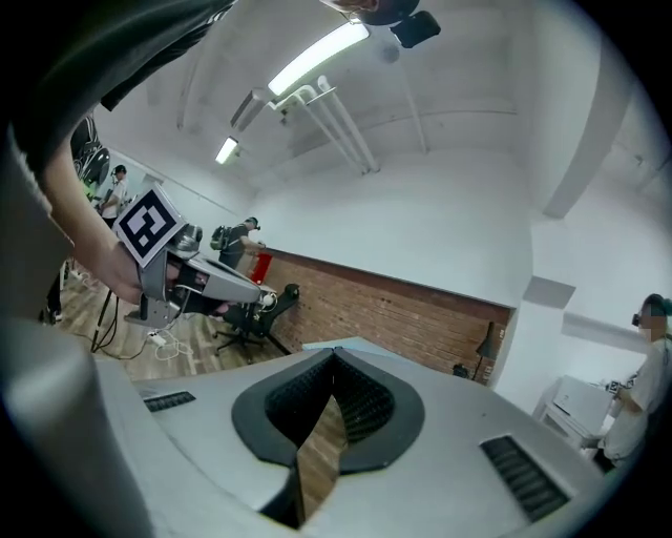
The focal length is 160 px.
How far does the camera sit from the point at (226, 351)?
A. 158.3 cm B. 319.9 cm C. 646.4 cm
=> A
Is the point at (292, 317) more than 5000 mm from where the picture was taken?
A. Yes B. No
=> B
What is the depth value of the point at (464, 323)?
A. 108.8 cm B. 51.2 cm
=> A
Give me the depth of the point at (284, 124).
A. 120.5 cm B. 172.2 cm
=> B
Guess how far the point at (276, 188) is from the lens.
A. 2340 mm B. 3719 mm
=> B
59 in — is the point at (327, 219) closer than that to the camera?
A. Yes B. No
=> B
